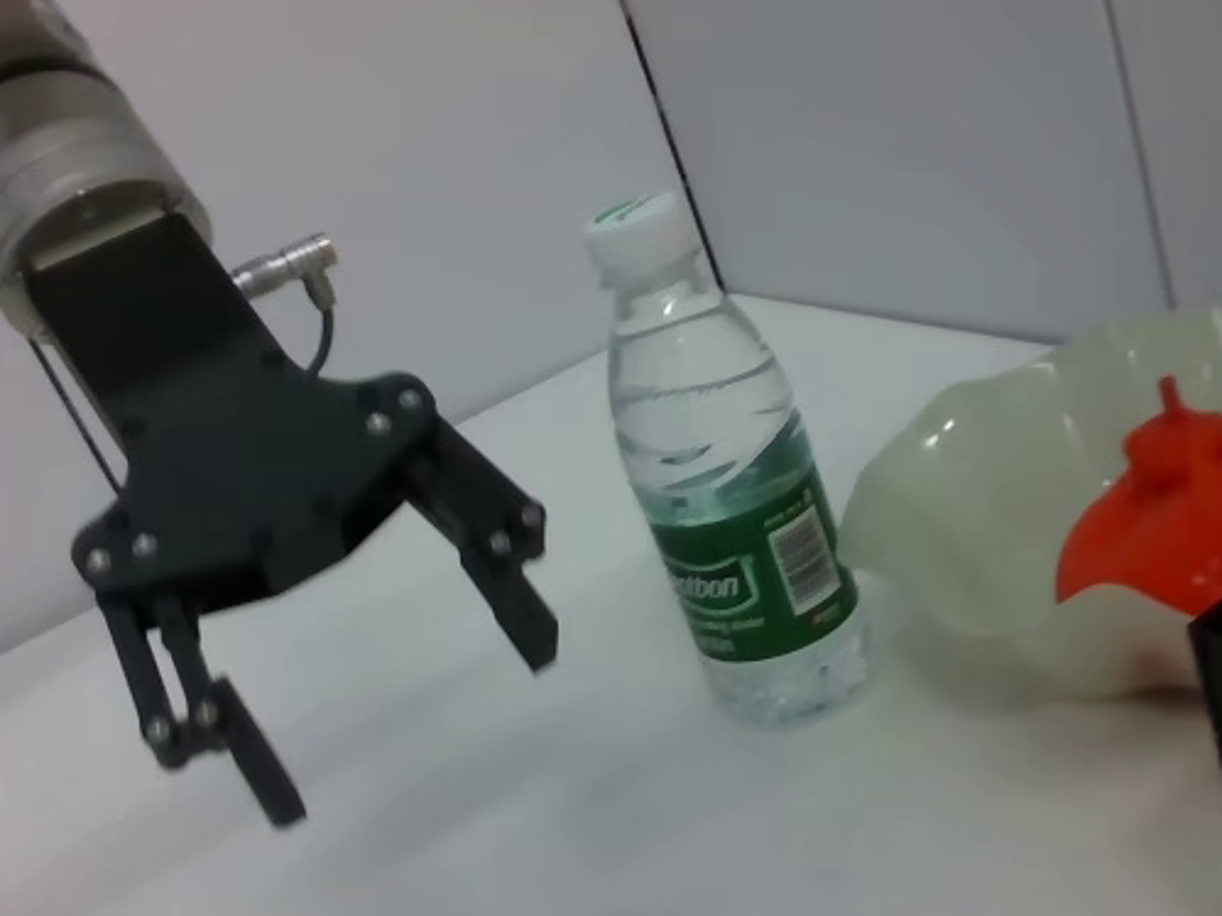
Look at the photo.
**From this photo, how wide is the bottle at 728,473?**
About 5.8 centimeters.

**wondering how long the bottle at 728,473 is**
I make the bottle at 728,473 about 17.7 centimeters.

